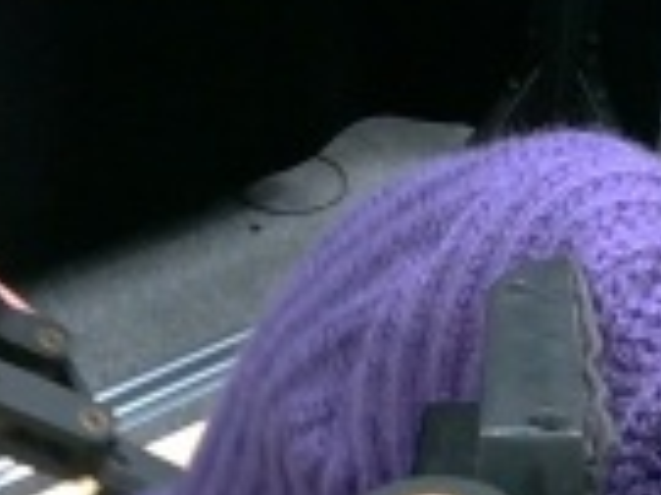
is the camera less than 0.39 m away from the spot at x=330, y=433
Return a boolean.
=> True
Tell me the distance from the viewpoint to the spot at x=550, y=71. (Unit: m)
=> 1.5 m
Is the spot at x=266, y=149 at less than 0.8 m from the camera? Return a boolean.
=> False
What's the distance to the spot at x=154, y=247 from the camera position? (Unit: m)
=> 1.8 m
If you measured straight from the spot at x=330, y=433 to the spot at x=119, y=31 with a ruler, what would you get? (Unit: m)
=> 1.4 m
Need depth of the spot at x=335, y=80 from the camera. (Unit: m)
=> 1.8 m
